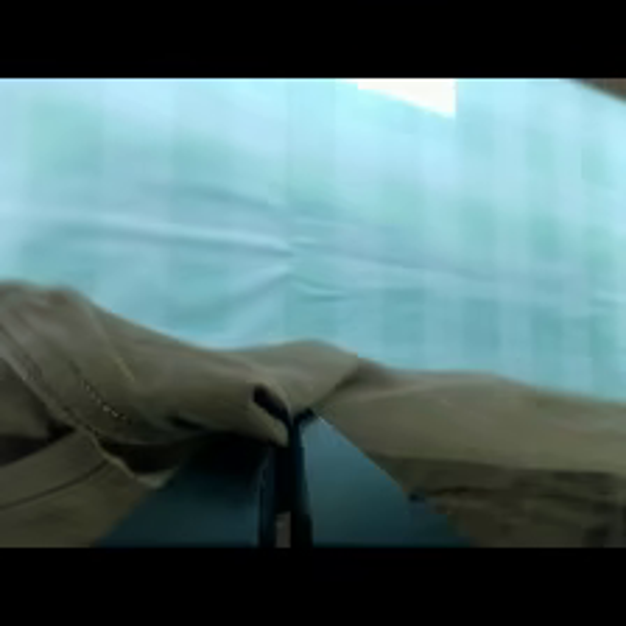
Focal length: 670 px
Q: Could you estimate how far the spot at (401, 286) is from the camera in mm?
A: 467
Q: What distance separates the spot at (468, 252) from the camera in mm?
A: 509
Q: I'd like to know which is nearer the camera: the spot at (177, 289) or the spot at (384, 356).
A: spot at (177, 289)
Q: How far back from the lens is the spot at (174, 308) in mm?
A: 374
